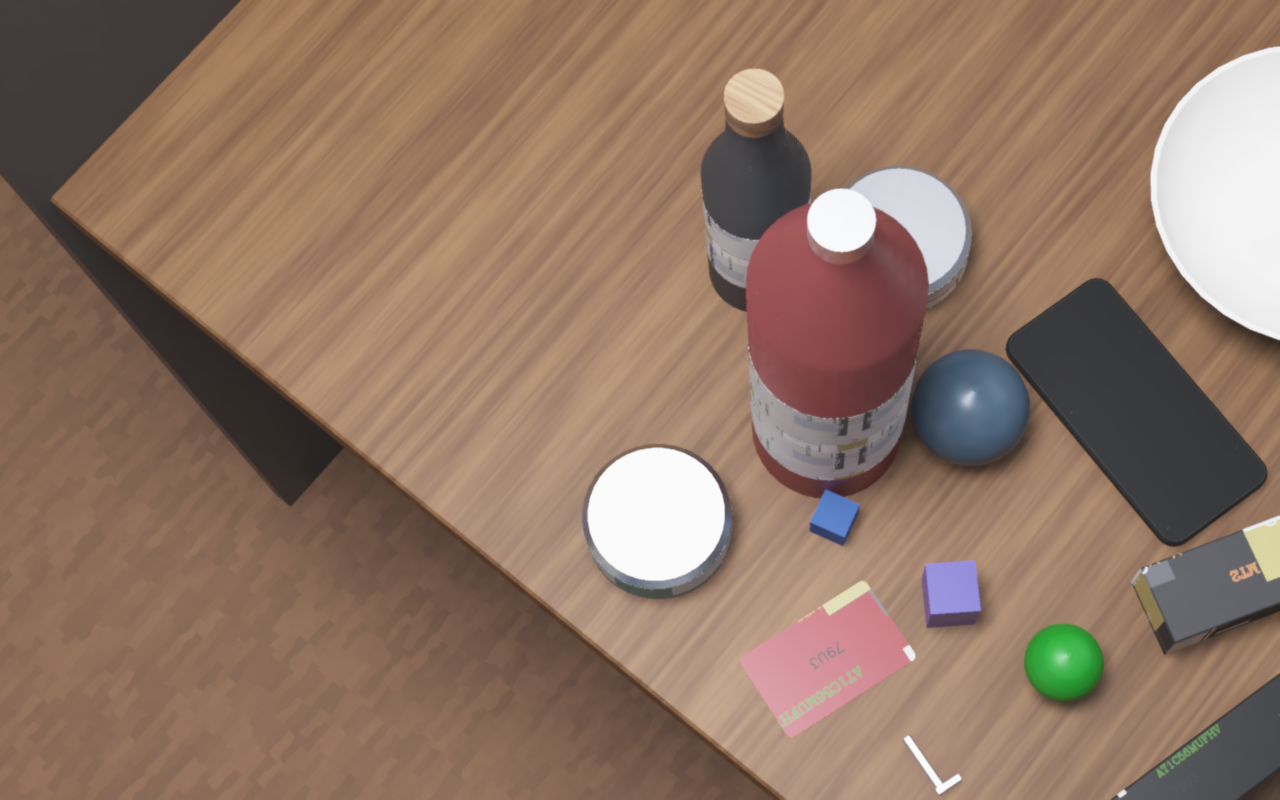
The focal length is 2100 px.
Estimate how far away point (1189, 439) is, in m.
1.206
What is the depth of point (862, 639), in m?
1.190
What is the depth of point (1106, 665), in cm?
117.7
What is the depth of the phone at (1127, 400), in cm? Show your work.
Actual span ≈ 15.5 cm
Opposite edges: (1050, 307), (1222, 514)
Span in pixels = sqrt((1222 - 1050)^2 + (514 - 307)^2) = 269 px
Depth = focal length * actual span / span in pixels = 2100 * 15.5 / 269 = 121.0 cm
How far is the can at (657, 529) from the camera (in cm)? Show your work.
Actual span ≈ 8.8 cm
Opposite edges: (657, 444), (657, 598)
Span in pixels = 598 - 444 = 154 px
Depth = focal length * actual span / span in pixels = 2100 * 8.8 / 154 = 120.0 cm
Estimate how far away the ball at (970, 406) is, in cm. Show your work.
Actual span ≈ 6.5 cm
Opposite edges: (918, 433), (1022, 381)
Span in pixels = sqrt((1022 - 918)^2 + (433 - 381)^2) = 116 px
Depth = focal length * actual span / span in pixels = 2100 * 6.5 / 116 = 117.7 cm
